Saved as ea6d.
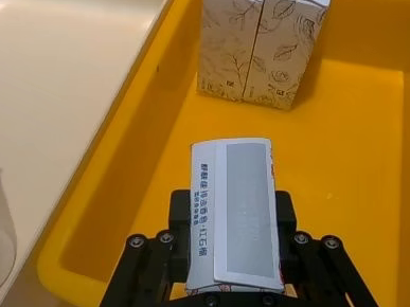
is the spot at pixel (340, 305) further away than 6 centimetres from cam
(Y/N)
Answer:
Y
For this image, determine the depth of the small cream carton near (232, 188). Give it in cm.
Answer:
about 15.7 centimetres
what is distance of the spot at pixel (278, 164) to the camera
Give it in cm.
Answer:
about 28.6 centimetres
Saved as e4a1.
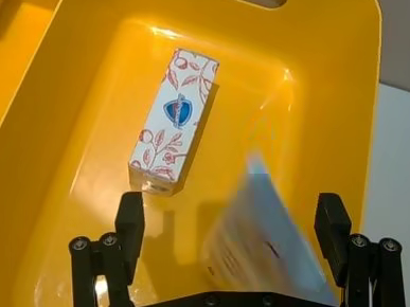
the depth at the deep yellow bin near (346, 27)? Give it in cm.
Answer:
about 31.1 centimetres
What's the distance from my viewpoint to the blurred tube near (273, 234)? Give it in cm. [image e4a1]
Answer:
about 16.5 centimetres
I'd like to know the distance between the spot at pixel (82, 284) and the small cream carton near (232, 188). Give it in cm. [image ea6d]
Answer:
about 7.8 centimetres
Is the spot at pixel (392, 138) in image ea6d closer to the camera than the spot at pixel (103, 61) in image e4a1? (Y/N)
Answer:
Y
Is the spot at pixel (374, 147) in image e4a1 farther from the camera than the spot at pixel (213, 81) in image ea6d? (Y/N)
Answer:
Y
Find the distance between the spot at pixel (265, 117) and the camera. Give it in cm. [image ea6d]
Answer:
about 30.4 centimetres
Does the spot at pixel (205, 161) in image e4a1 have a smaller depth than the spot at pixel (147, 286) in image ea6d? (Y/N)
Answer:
N
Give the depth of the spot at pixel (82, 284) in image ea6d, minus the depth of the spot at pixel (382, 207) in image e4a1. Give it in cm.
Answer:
-19.1 centimetres
